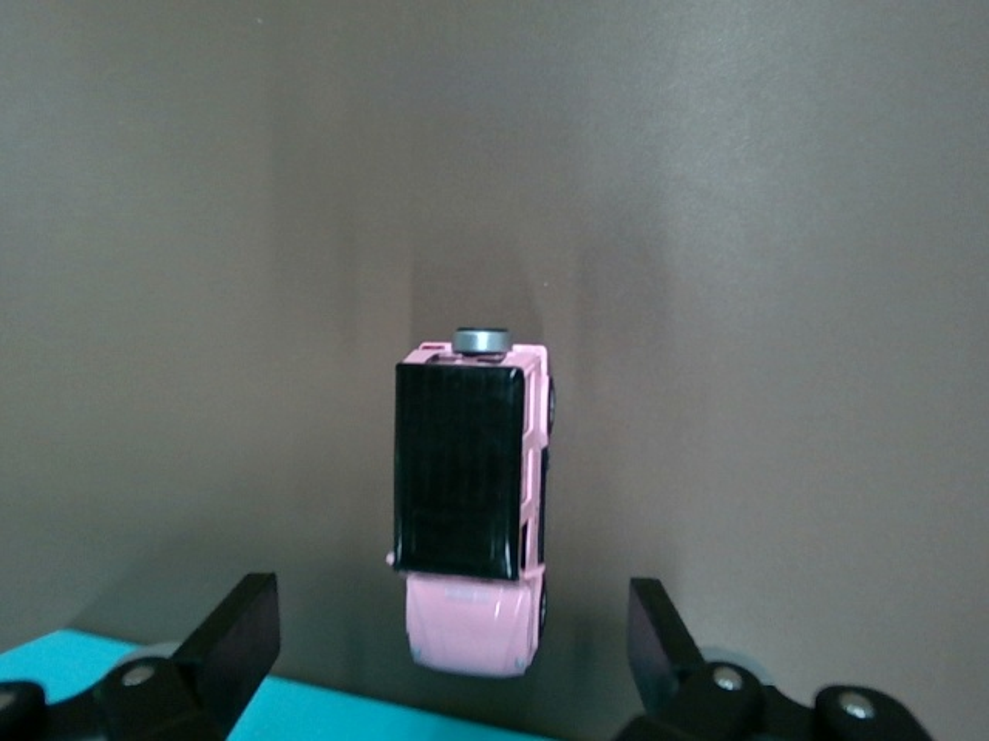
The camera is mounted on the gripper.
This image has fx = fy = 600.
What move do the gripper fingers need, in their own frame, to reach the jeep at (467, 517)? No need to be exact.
Head 1 millimetre to the right, 11 millimetres up and 25 millimetres forward.

